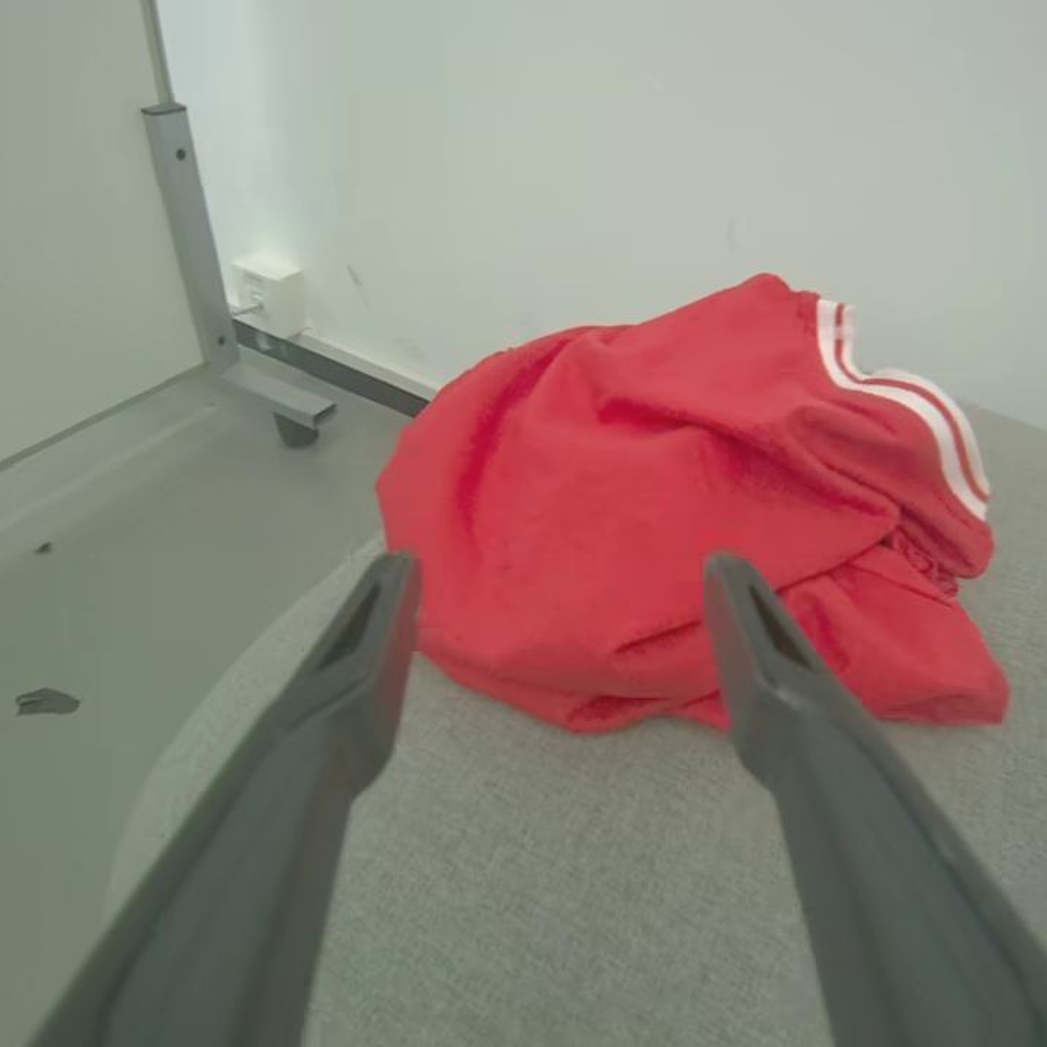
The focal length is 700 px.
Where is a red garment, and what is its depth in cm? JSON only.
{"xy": [682, 496], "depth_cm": 23.4}
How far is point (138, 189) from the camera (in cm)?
72.5
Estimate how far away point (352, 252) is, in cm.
87.5
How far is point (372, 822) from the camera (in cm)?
22.6
